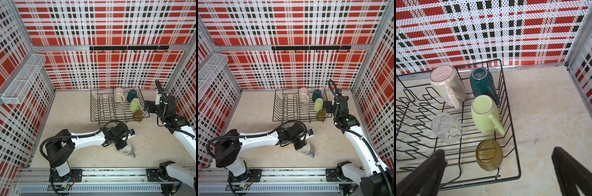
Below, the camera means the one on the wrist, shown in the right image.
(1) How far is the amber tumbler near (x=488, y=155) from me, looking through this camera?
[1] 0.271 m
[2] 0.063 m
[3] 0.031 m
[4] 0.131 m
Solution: [1] 0.271 m
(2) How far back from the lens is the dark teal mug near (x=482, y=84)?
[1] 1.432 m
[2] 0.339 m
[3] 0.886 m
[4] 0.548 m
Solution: [2] 0.339 m
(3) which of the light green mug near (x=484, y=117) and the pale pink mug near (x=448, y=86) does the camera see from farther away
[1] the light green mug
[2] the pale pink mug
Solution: [2] the pale pink mug
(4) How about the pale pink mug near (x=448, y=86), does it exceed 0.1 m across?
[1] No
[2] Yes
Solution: [1] No
